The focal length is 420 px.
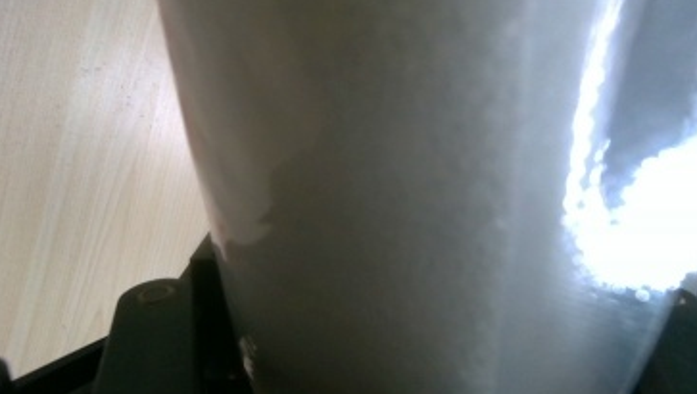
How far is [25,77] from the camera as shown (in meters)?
0.166

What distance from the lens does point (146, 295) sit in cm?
7.3

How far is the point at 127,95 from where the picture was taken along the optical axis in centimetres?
23.3

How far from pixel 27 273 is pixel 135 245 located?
3.44 inches

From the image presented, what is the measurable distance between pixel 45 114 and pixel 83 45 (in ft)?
0.124

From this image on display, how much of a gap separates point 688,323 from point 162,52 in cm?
27.5

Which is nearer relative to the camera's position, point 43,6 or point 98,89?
point 43,6

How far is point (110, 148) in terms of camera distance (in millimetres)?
230

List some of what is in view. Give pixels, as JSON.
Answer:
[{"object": "bag", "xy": [396, 150]}]

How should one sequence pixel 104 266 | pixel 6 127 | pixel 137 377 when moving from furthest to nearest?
pixel 104 266 > pixel 6 127 > pixel 137 377

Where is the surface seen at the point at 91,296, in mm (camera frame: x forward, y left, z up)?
(247, 154, -60)

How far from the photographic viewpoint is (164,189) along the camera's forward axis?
30.0cm

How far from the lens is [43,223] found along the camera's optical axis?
0.195 meters

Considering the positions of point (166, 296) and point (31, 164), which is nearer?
point (166, 296)

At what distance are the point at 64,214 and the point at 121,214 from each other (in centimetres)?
4.9

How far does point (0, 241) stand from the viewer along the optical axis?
0.575 ft

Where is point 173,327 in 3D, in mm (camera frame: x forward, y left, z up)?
(66, 28, -21)

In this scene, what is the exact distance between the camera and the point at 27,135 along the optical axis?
17.4 centimetres
